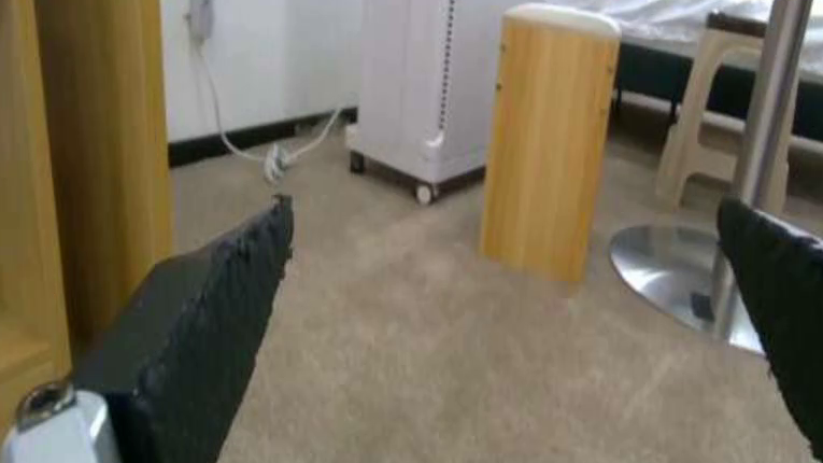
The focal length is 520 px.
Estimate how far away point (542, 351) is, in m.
0.937
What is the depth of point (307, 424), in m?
0.734
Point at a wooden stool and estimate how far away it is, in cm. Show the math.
Pixel: (551, 135)
Opposite edges: (491, 133), (603, 149)
Apparent span = √((603 − 491)² + (149 − 133)²) = 113 px
True span ≈ 23.3 cm
Distance = focal length × true span ÷ apparent span = 520 × 23.3 ÷ 113 = 107.2 cm
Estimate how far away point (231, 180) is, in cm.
136.9
